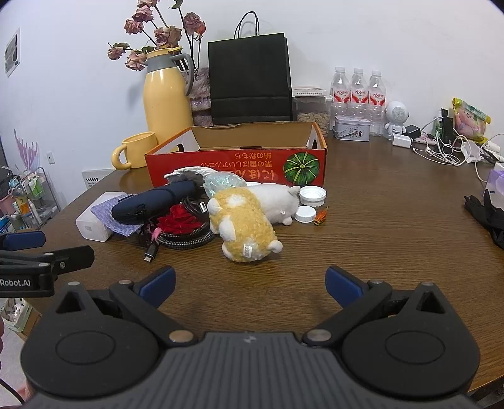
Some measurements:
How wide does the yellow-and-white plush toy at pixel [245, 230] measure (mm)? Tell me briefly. It measures about 54mm.
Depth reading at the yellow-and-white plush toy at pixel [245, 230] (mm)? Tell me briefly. Roughly 230mm from the viewpoint.
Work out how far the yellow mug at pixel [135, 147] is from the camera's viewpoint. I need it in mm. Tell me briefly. That's 542mm.
